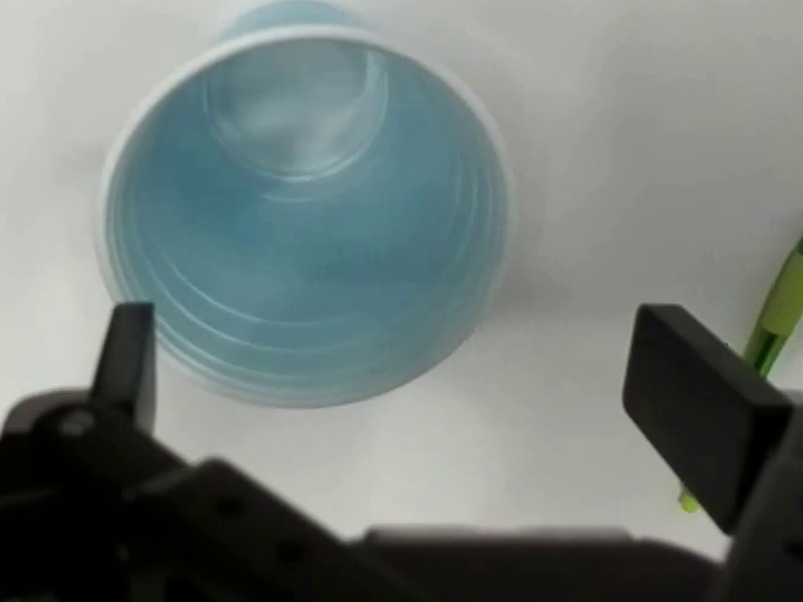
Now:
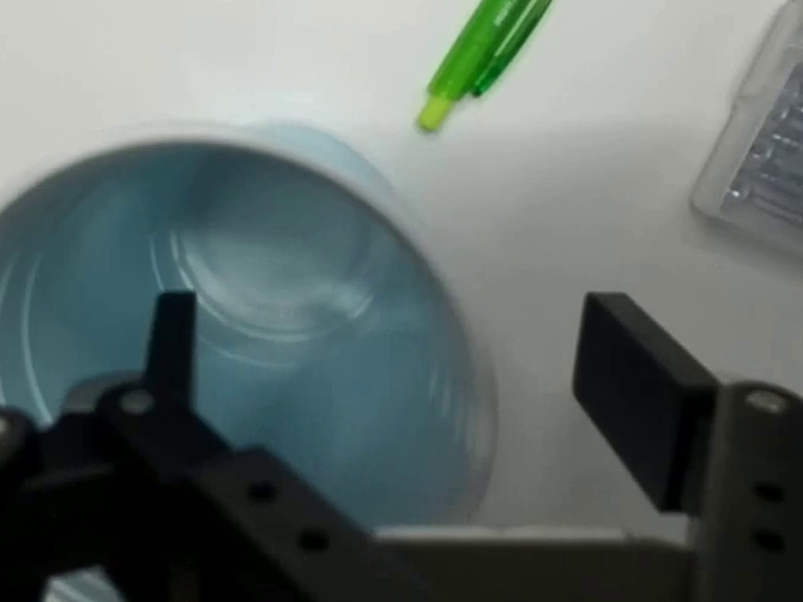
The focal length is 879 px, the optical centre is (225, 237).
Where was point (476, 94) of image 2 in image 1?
hidden
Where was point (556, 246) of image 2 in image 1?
hidden
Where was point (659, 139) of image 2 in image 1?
out of view
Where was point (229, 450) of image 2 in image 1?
on the gripper
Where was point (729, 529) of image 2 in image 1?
on the gripper
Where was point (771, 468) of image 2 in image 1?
on the gripper
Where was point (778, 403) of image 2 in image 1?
on the gripper
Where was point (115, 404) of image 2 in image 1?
on the gripper
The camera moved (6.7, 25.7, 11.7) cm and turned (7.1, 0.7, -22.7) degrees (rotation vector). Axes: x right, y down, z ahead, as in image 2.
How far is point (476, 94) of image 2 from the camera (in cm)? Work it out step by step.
Match in image 1: hidden, so can't triangulate
Estimated depth ~ 23.6 cm
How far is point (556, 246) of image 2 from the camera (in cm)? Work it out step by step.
Match in image 1: hidden, so can't triangulate
Estimated depth ~ 24.4 cm
